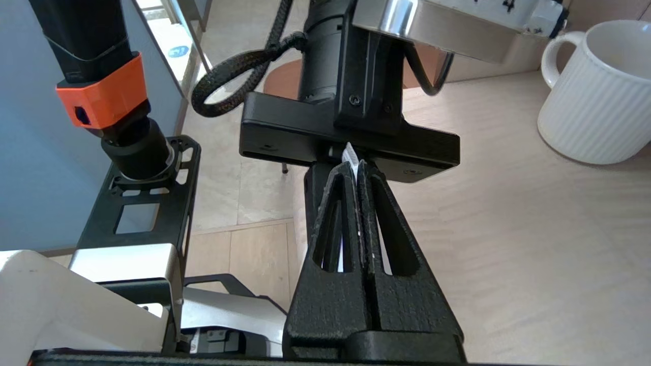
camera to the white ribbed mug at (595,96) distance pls 27.2 cm
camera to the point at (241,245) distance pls 116.8 cm
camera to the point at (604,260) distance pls 25.9 cm
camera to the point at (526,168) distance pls 31.9 cm
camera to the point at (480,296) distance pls 25.0 cm
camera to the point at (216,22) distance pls 229.4 cm
